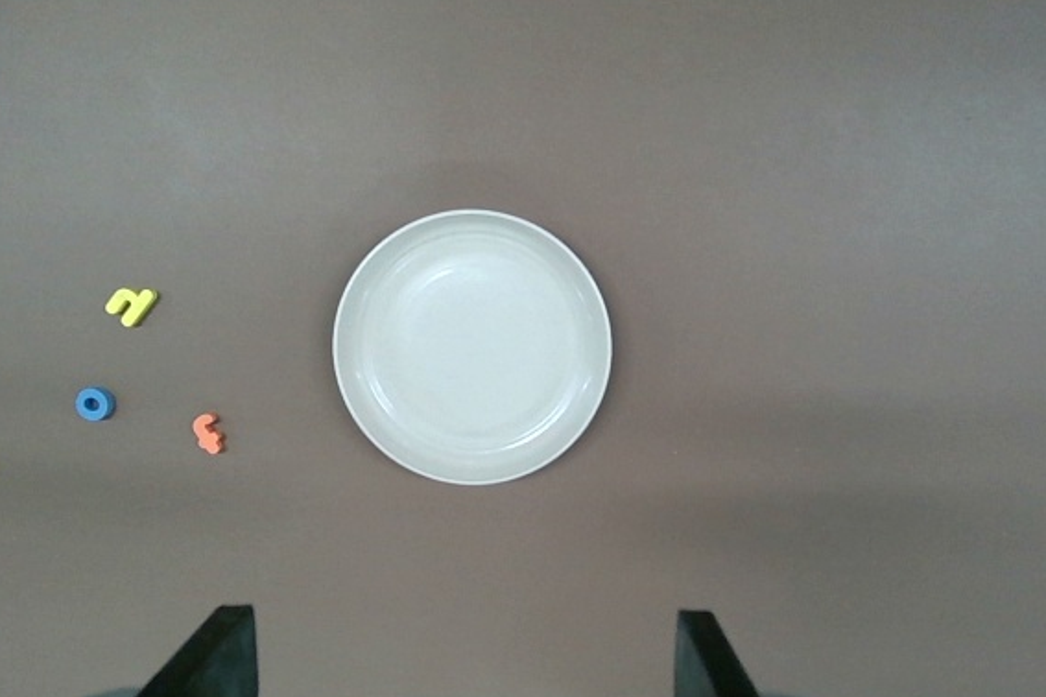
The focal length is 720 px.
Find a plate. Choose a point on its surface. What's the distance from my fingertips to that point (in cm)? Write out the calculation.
Where the fingertips would meet: at (472, 625), depth ≈ 16.4 cm
Plate: at (471, 325), depth ≈ 52.6 cm
Forward = object depth - fingertip depth = 52.6 - 16.4 = 36.2 cm
Right of the fingertips ≈ -2.5 cm
Down from the fingertips ≈ -9.0 cm
Distance = sqrt(forward^2 + right^2 + down^2) = sqrt(36.2^2 + (-2.5)^2 + (-9.0)^2) = 37.4 cm
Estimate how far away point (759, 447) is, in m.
0.543
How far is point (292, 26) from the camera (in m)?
0.499
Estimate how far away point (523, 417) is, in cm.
53.6
